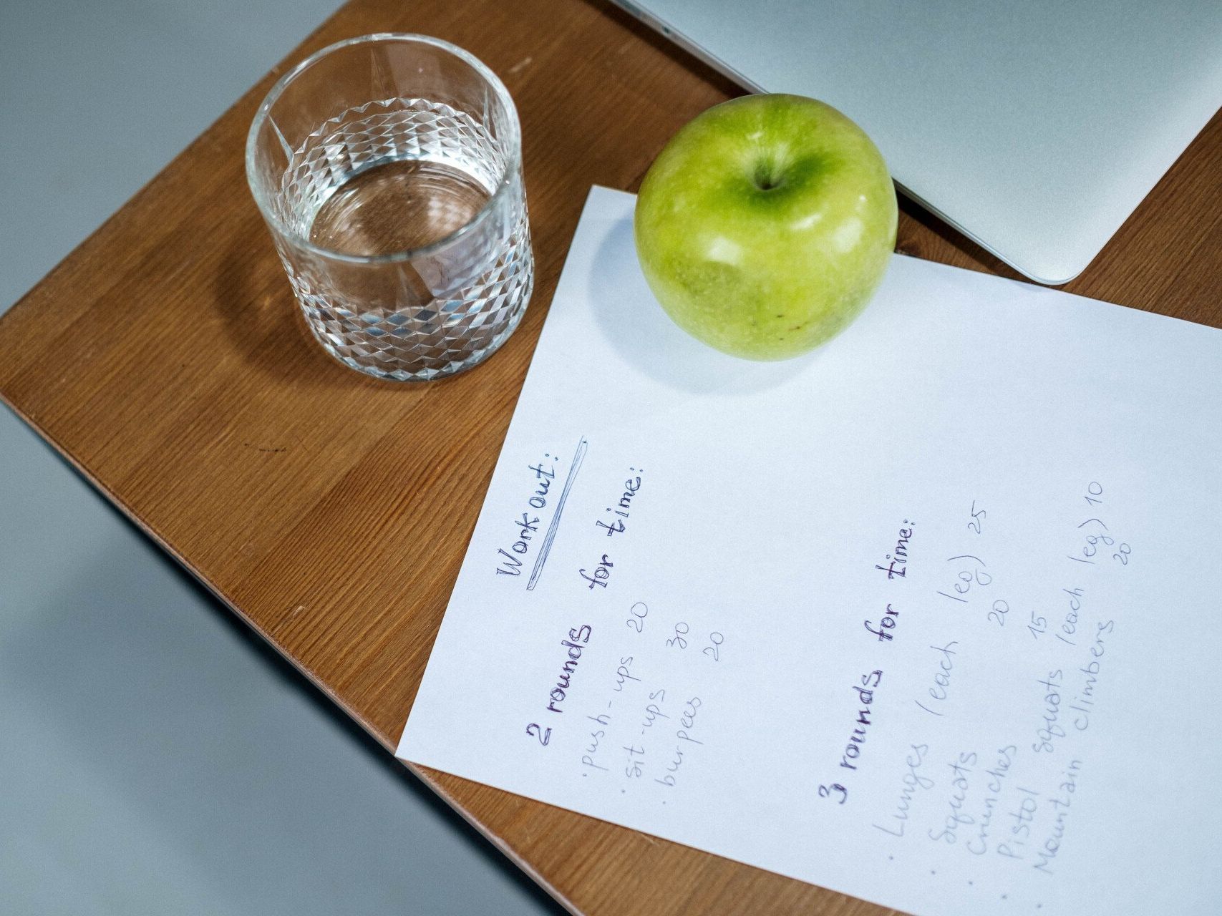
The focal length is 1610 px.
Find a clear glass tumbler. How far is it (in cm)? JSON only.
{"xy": [397, 203], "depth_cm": 54.7}
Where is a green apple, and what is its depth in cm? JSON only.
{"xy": [767, 225], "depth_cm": 47.3}
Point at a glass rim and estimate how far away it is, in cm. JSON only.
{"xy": [407, 252], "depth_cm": 47.0}
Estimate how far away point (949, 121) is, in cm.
53.4
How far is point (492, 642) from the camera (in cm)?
50.5
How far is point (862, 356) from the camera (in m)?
0.536
